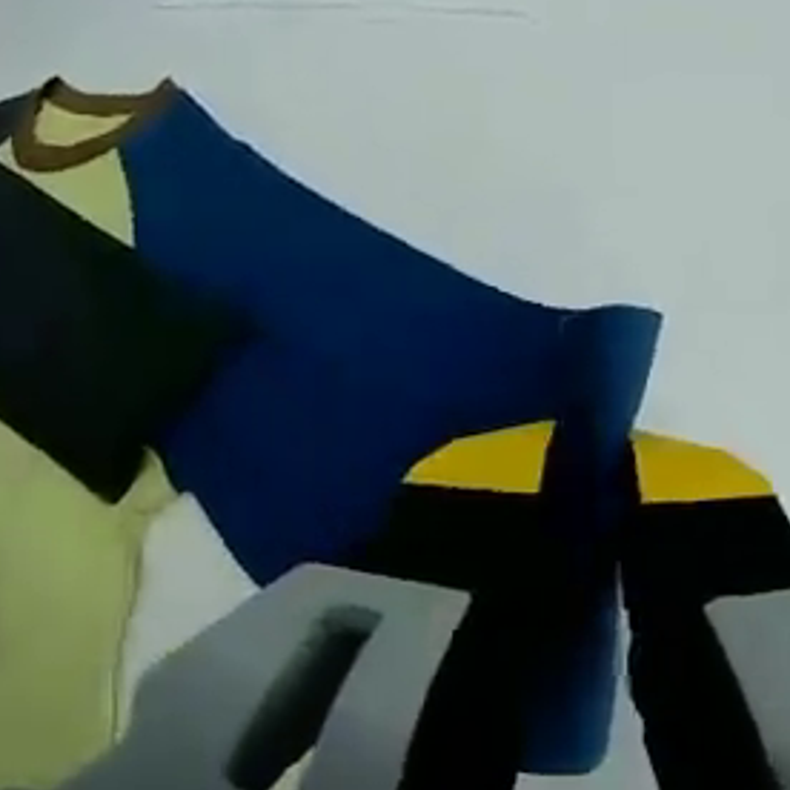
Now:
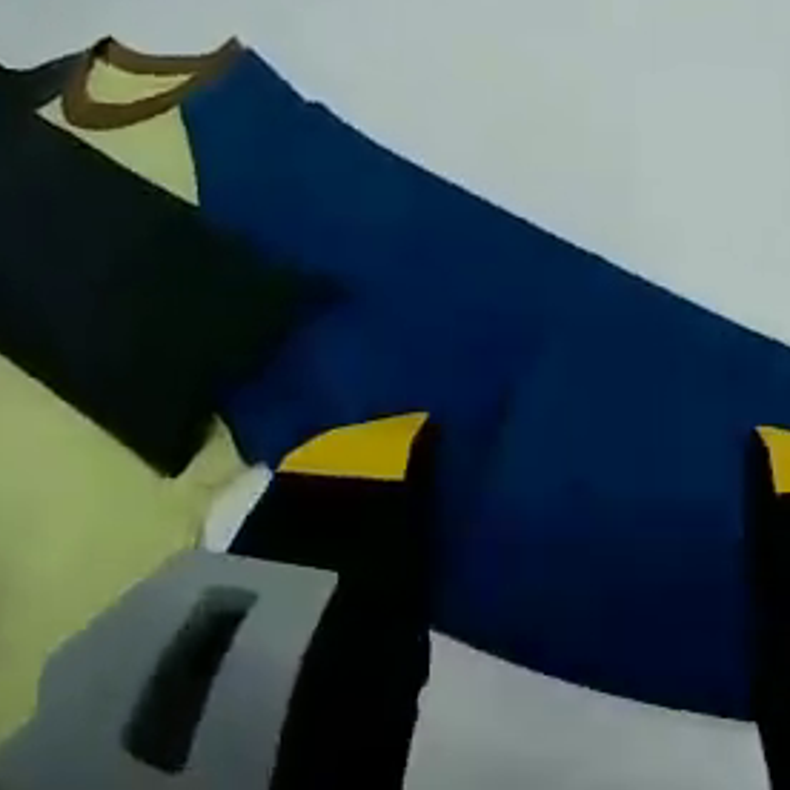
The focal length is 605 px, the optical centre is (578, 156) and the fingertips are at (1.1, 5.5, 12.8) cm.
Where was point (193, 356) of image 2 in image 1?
[130, 392]
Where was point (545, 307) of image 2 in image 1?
[448, 339]
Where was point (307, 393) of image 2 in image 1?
[231, 427]
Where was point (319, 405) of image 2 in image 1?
[243, 437]
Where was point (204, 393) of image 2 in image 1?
[137, 427]
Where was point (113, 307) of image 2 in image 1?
[59, 346]
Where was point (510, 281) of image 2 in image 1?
[417, 315]
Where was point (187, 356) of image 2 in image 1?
[125, 392]
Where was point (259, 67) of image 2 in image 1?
[190, 107]
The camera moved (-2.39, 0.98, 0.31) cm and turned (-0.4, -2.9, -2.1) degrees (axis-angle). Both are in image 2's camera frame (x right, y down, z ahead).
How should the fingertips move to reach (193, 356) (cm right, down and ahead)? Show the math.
Same point in image 1: (130, 392)
Lens distortion: too large to triangulate
Estimated depth: about 15.6 cm
Right of the camera: about -12.2 cm
Down from the camera: about 6.4 cm
Offset = (right, down, depth) - fingertips = (-12.2, 6.4, 15.6) - (1.1, 5.5, 12.8) = (-13.3, 0.9, 2.8) cm
If I closed now, would that point be between the fingertips? no
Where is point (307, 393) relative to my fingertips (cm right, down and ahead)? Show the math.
Same point in image 1: (231, 427)
Lens distortion: too large to triangulate
Estimated depth: about 15.7 cm
Right of the camera: about -8.1 cm
Down from the camera: about 7.1 cm
Offset = (right, down, depth) - fingertips = (-8.1, 7.1, 15.7) - (1.1, 5.5, 12.8) = (-9.2, 1.6, 2.9) cm
If I closed now, would that point be between the fingertips? no
